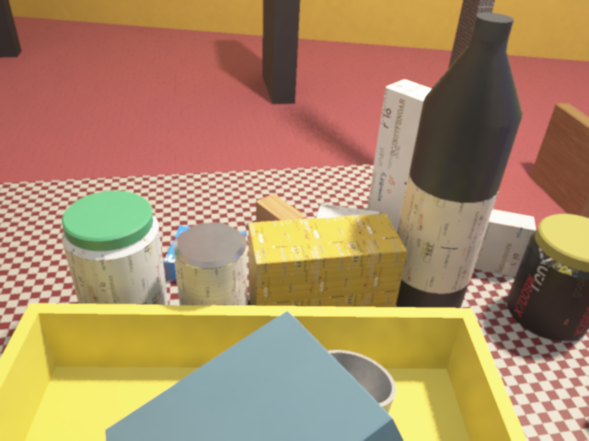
**Question:** Camera distance of the point at <114, 207>? Give it in cm. Leave out the unit.
**Answer:** 49.2

**Question:** How far does the camera sit from the box at <326, 262>? Give it in cm. Leave out the unit.
**Answer:** 50.9

**Question:** Which one is less deep in the scene, the can at <211, 265> or the point at <565, 305>?
**Answer:** can at <211, 265>

**Question:** The bottle at <458, 168> or the point at <297, 116>, which one's closer?
**Answer:** bottle at <458, 168>

**Question:** Please tell me the depth of the jar at <114, 250> as seen from the camera. Give it in cm. Leave out the unit.
**Answer:** 46.4

**Question:** Need depth of the point at <580, 377> from the camera. Give it in cm. Leave out the unit.
**Answer:** 53.0

**Question:** Camera distance of the point at <329, 293>? Give it in cm. Leave out the unit.
**Answer:** 53.5

